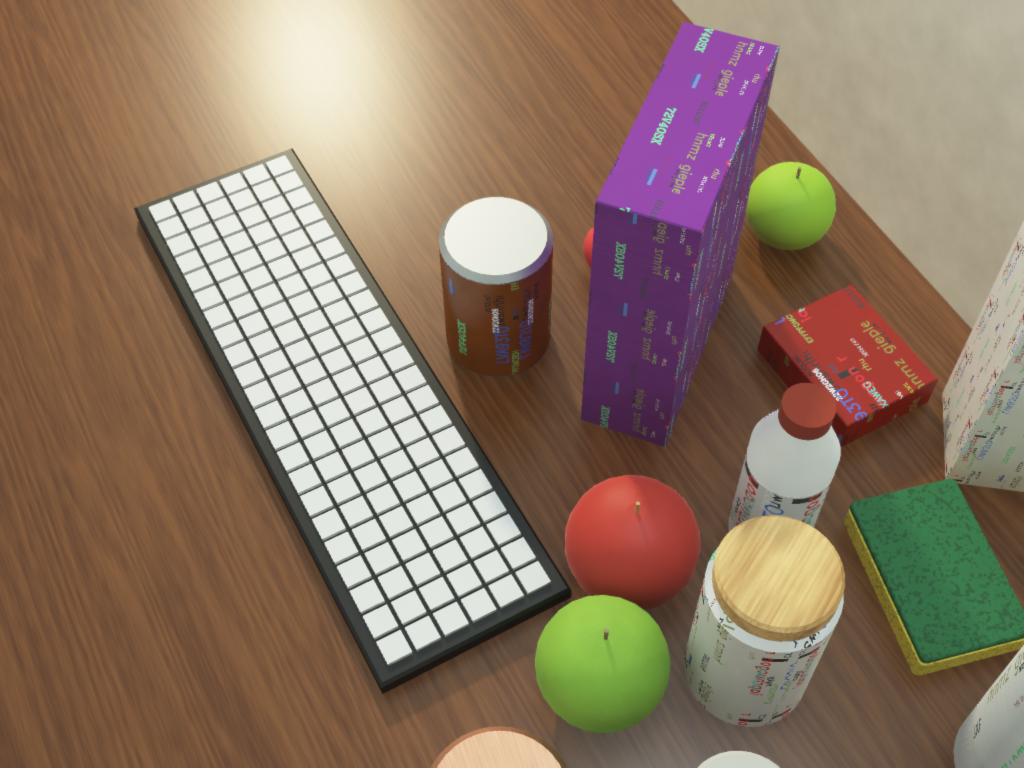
What depth would a depth sensor at the camera report for the box @ (848,361)?
=> 87.8 cm.
Quick sanity check: the spot at (754,413) more than 200 cm out from the camera?
=> No.
How far away from the viewer does the spot at (572,391) sit?
=> 90.0 cm.
How far is the sponge @ (936,576) from me, looking through this camera?
=> 79.0 cm.
Checking: how far is the can @ (497,285) from my camera right now?
=> 82.0 cm.
